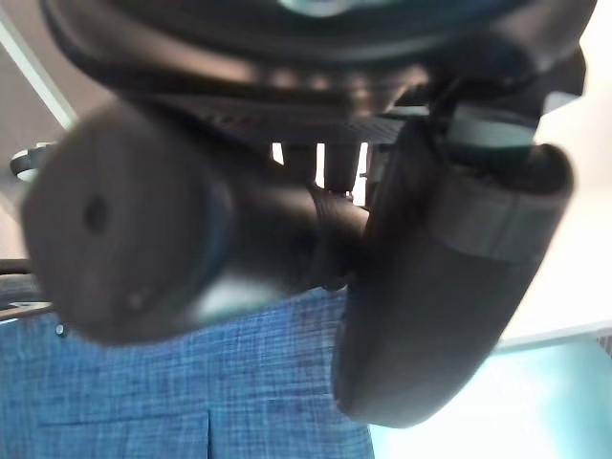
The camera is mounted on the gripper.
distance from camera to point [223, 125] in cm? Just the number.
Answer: 6.8
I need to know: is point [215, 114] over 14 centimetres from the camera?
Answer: No.
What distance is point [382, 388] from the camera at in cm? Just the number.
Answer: 8.5
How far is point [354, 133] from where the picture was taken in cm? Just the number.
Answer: 8.4
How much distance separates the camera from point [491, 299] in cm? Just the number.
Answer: 6.5
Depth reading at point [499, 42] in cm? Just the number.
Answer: 4.5
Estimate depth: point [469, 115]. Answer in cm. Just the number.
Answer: 5.5
